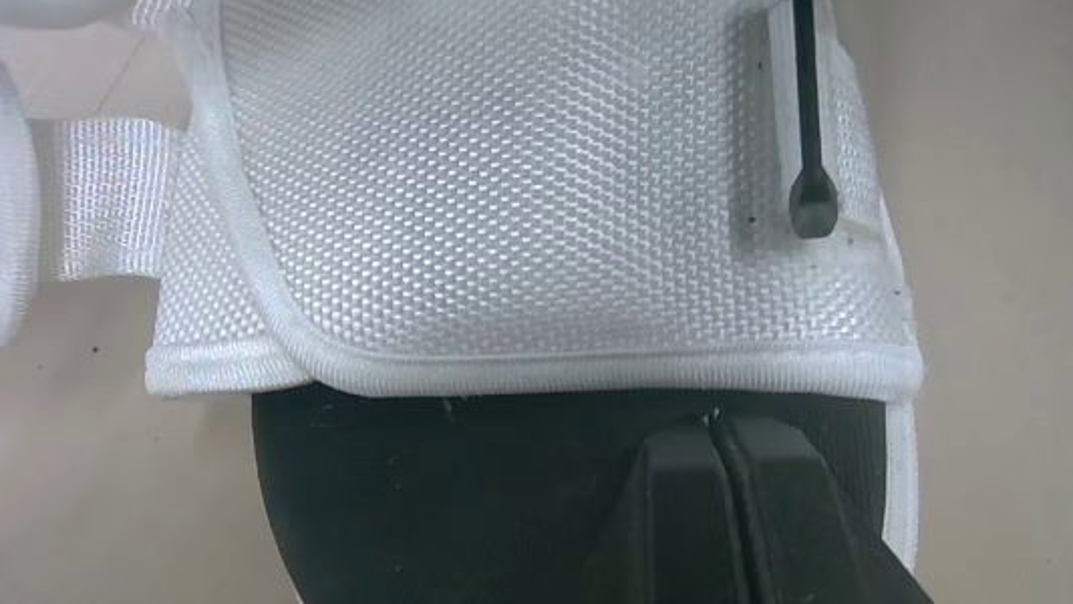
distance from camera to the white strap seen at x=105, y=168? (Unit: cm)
Roughly 11.9 cm from the viewpoint.

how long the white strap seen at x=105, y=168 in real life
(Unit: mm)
I'd say 24 mm.

